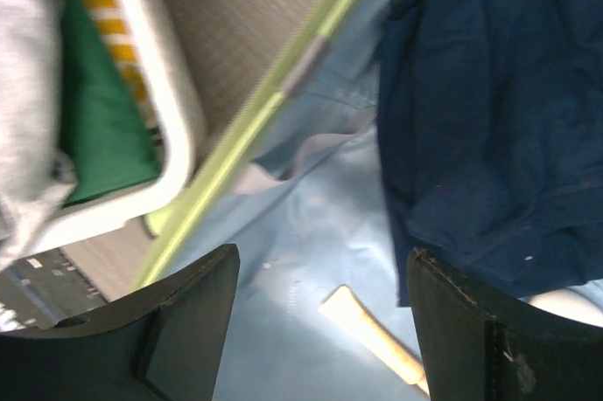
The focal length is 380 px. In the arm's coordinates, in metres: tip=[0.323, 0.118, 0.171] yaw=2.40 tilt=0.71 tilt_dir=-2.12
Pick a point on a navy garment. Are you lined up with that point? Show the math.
Navy garment: pixel (541, 102)
Going straight down, the gripper lands at: (351, 199)
Offset right in the image ≈ 0.115 m
Offset up in the image ≈ 0.066 m
Image right, in the arm's axes = (cos(yaw), sin(yaw)) = (cos(2.40), sin(2.40)) = (-0.737, 0.675)
Image up, in the arm's axes = (-sin(yaw), cos(yaw)) = (-0.675, -0.737)
Move = offset right · image right + offset up · image up = 0.115 · (-0.737, 0.675) + 0.066 · (-0.675, -0.737) = (-0.129, 0.029) m
Target = tip + move = (0.323, 0.118) + (-0.129, 0.029) = (0.194, 0.147) m
Length of the move = √((-0.129)² + 0.029²) = 0.132 m
Lined up (within 0.02 m)? 0.132 ≥ 0.02, so no
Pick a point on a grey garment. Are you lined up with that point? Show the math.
Grey garment: pixel (16, 169)
Going straight down, the gripper lands at: (351, 199)
Offset right in the image ≈ -0.164 m
Offset up in the image ≈ 0.028 m
Image right, in the arm's axes = (cos(yaw), sin(yaw)) = (cos(2.40), sin(2.40)) = (-0.737, 0.675)
Image up, in the arm's axes = (-sin(yaw), cos(yaw)) = (-0.675, -0.737)
Move = offset right · image right + offset up · image up = -0.164 · (-0.737, 0.675) + 0.028 · (-0.675, -0.737) = (0.102, -0.131) m
Target = tip + move = (0.323, 0.118) + (0.102, -0.131) = (0.425, -0.013) m
Length of the move = √(0.102² + (-0.131)²) = 0.166 m
Lined up (within 0.02 m)? 0.166 ≥ 0.02, so no
